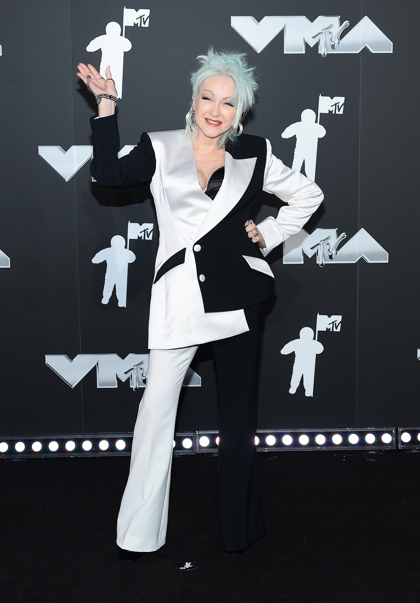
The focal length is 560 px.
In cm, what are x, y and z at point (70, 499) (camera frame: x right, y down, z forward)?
(-58, 83, 235)

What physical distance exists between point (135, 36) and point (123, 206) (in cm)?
78

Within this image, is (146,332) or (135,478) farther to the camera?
(146,332)

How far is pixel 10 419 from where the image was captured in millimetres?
2807

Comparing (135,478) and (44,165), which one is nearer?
(135,478)

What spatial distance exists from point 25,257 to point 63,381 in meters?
0.64

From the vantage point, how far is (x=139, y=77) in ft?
8.67

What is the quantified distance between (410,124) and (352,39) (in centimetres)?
49

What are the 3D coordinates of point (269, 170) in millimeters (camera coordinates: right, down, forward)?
(215, -475, 2039)

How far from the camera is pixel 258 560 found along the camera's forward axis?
1.90 m

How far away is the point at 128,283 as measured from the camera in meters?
2.77

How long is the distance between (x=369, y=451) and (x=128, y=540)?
1.46 meters

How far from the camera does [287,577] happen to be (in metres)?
1.80

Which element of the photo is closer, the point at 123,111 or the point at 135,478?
the point at 135,478

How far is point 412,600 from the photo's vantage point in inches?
66.1

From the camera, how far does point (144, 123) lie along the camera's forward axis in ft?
8.75

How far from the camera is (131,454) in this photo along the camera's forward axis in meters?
1.85

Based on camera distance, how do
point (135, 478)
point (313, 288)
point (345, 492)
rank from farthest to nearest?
point (313, 288)
point (345, 492)
point (135, 478)

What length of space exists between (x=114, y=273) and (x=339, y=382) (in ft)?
4.16

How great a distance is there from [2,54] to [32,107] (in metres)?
0.27

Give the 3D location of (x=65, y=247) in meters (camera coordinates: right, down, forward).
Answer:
(-0.70, -0.26, 2.73)

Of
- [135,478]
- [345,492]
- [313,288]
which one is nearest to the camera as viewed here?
[135,478]

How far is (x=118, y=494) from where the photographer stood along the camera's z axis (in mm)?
2383
